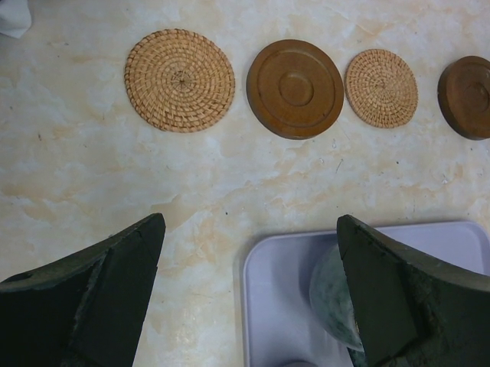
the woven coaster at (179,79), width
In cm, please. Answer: Edge to edge, the woven coaster at (179,79) spans 11 centimetres.
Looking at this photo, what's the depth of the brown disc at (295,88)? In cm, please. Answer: Along the camera's viewing axis, the brown disc at (295,88) is 32 centimetres out.
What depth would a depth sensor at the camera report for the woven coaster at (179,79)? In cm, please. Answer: The photo places the woven coaster at (179,79) at a depth of 29 centimetres.
